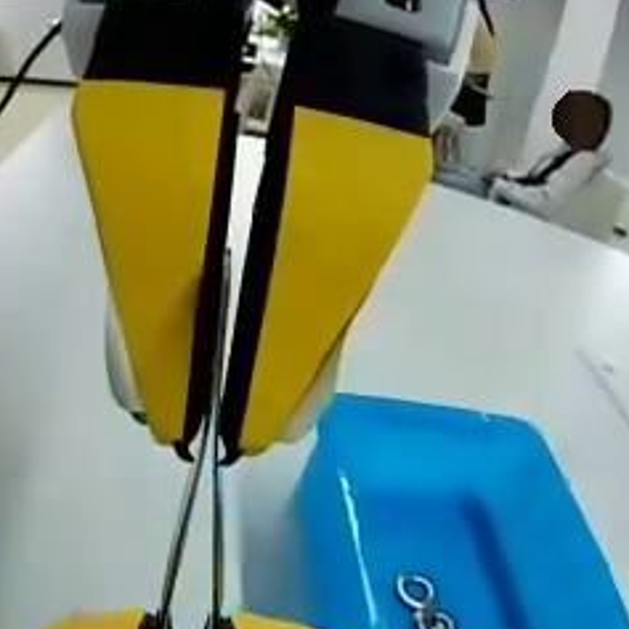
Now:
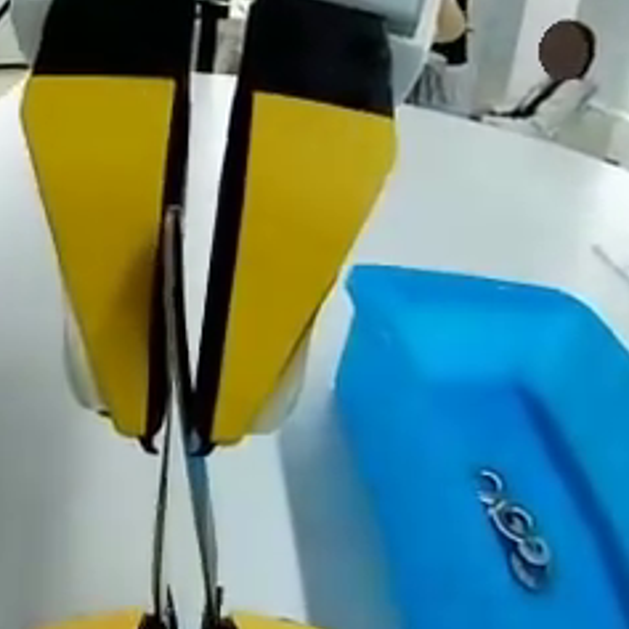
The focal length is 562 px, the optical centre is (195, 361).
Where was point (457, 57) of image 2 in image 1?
[476, 118]
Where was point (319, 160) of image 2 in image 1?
moved
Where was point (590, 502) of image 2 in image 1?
[514, 611]
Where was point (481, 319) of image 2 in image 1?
[436, 440]
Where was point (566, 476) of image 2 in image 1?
[495, 585]
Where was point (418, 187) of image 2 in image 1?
[410, 276]
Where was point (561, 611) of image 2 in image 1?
out of view
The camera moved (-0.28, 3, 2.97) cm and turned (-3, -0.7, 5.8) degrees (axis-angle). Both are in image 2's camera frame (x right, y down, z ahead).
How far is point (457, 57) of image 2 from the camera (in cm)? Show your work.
In image 1: (476, 118)
Lens distortion: too large to triangulate
Depth ≈ 208.3 cm
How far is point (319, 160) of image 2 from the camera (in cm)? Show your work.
In image 1: it moved, so can't triangulate
Depth ≈ 6.8 cm
